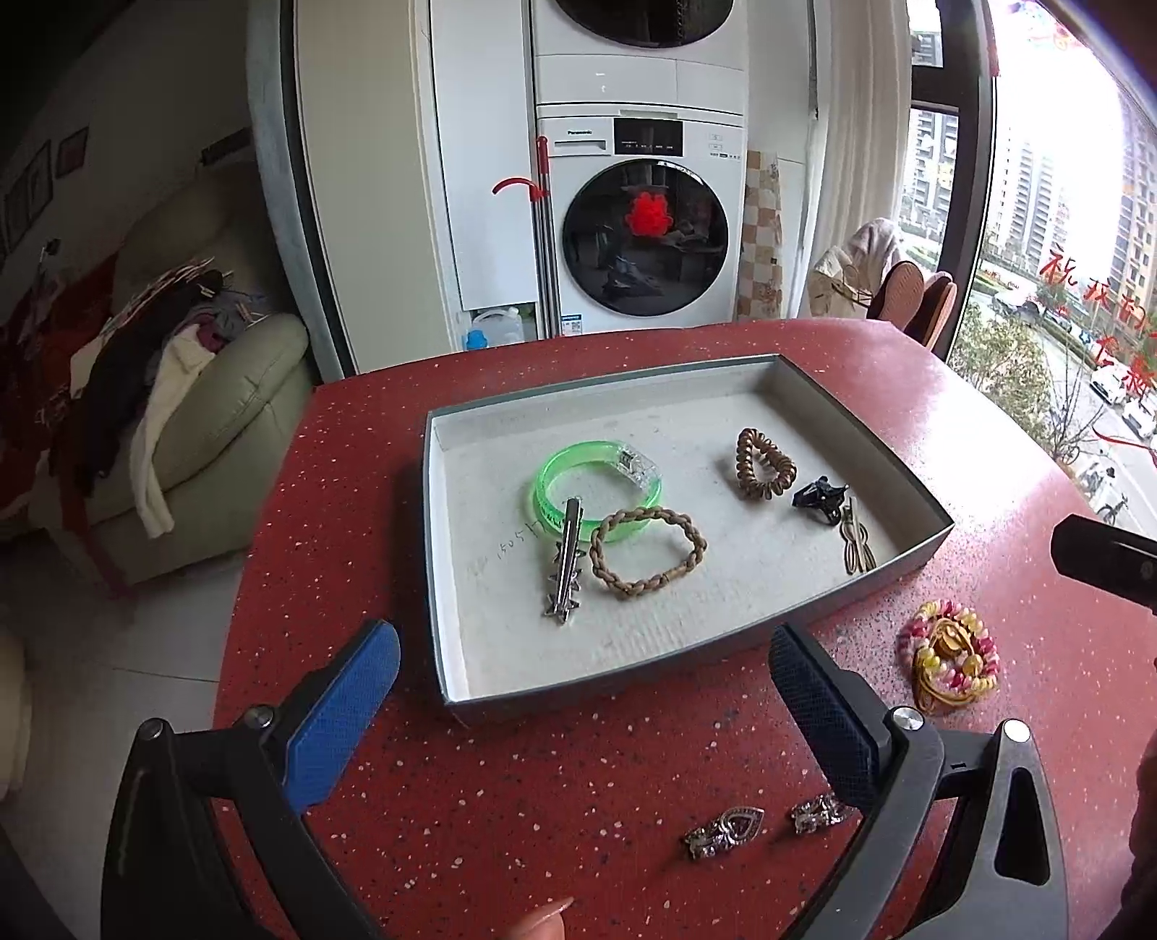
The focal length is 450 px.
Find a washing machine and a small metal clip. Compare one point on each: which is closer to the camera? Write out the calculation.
Washing machine: pixel (644, 194), depth ≈ 101.8 cm
Small metal clip: pixel (564, 582), depth ≈ 21.7 cm
Compare the depths: 21.7 < 101.8
Closer: small metal clip
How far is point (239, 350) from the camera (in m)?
0.680
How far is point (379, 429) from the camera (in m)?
0.352
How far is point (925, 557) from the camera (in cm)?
21.0
